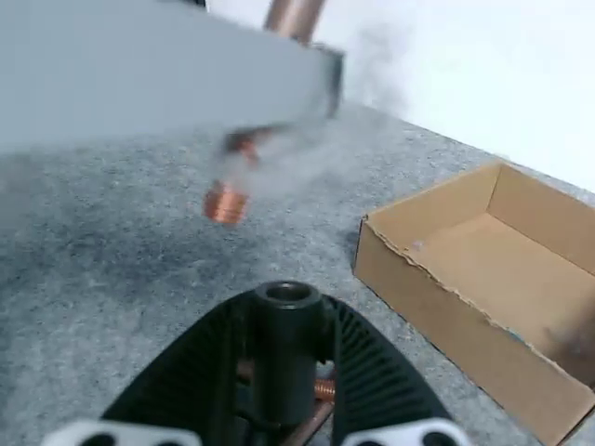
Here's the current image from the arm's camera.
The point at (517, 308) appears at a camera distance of 11.4 inches.
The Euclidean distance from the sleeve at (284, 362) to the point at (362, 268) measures 7.4 inches.
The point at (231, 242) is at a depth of 12.4 inches.
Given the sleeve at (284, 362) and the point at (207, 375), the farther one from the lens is the sleeve at (284, 362).
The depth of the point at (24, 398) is 8.2 inches.
